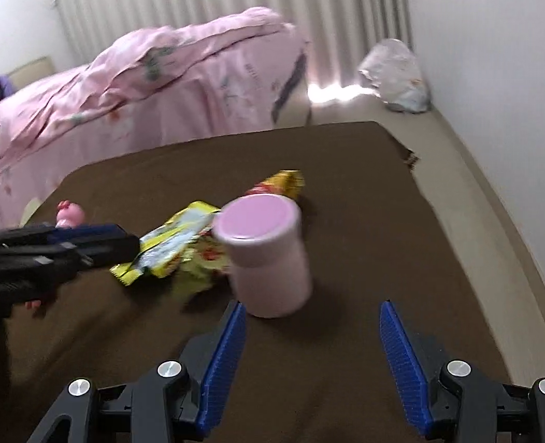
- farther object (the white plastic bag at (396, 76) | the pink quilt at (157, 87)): the white plastic bag
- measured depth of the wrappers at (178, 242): 10 inches
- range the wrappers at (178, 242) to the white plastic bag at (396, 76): 67 inches
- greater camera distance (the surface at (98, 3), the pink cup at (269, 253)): the surface at (98, 3)
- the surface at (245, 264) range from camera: 7 inches
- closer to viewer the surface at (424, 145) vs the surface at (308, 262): the surface at (308, 262)
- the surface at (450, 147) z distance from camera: 49 inches
